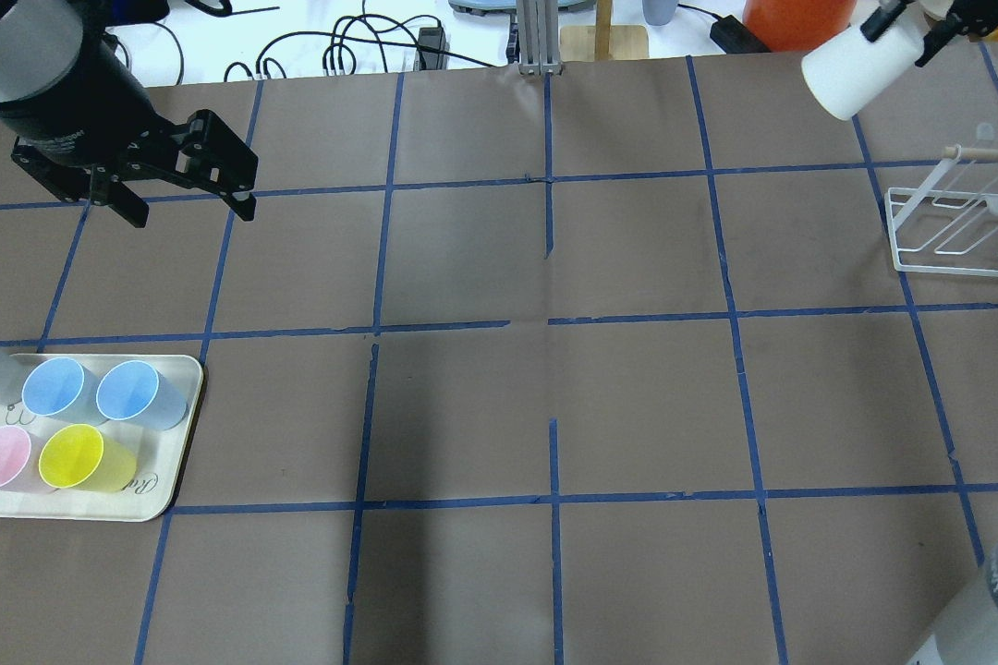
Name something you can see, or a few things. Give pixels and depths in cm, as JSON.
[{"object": "wooden stand base", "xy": [602, 41], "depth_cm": 113.2}, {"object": "aluminium frame post", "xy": [538, 19], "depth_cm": 96.8}, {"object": "blue cup near tray corner", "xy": [132, 391], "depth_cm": 83.1}, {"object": "black power adapter", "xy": [431, 54], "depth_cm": 117.9}, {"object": "blue mug on desk", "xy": [657, 13], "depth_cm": 119.1}]
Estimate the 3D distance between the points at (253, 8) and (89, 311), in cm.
72.1
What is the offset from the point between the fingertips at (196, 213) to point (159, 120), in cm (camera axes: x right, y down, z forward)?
2.8, -4.4, -9.8
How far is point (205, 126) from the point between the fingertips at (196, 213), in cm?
12.0
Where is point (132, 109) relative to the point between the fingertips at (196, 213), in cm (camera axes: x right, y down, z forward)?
2.6, -4.2, -12.3
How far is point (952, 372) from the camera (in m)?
0.83
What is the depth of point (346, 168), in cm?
101.3
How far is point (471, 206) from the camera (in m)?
0.97
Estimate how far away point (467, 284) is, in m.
0.91
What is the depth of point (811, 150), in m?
0.98
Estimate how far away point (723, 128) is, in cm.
100.1
